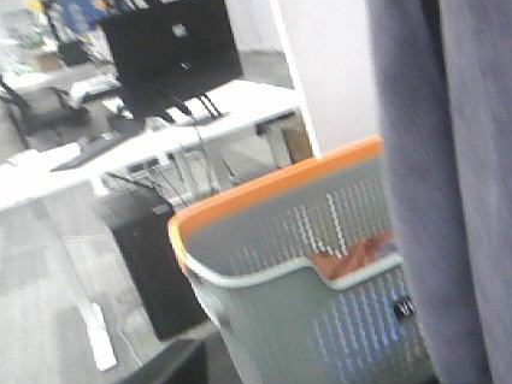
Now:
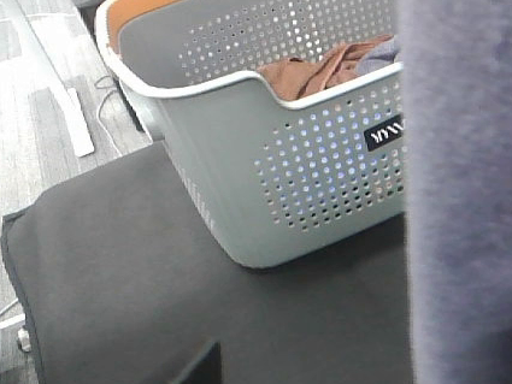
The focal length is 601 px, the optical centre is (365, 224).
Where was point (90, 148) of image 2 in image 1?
[113, 361]
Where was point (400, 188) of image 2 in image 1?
[426, 357]
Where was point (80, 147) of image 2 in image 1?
[102, 361]
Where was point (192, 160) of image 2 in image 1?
[253, 340]
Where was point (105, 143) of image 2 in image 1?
[126, 356]
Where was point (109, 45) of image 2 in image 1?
[183, 248]
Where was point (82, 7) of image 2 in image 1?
[116, 228]
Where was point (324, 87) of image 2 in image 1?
[350, 271]
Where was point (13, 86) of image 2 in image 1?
[40, 306]
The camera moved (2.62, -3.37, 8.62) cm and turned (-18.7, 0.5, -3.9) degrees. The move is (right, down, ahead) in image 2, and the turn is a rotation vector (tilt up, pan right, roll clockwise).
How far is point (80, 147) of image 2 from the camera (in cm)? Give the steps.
Same point in image 1: (102, 361)
Lens distortion: small
Corrected for the turn = (102, 361) rotated by (18.7, -0.5, 3.9) degrees = (98, 144)
Parallax in x = 98 − 80 = 18 px
Pixels from centre = 98 − 365 = -267 px
Depth = (focal length × move right − pixels from centre × move ahead) / parallax = (601 × 2.62 − (-267) × 8.62) / 18 = (1574.62 − (-2301.54)) / 18 = 3876.16 / 18 = 215.3 cm
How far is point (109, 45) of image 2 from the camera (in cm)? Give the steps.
Same point in image 1: (183, 248)
Lens distortion: small
Corrected for the turn = (183, 248) rotated by (18.7, -0.5, 3.9) degrees = (174, 33)
Parallax in x = 174 − 109 = 65 px
Pixels from centre = 174 − 365 = -191 px
Depth = (focal length × move right − pixels from centre × move ahead) / parallax = (601 × 2.62 − (-191) × 8.62) / 65 = (1574.62 − (-1646.42)) / 65 = 3221.04 / 65 = 49.6 cm
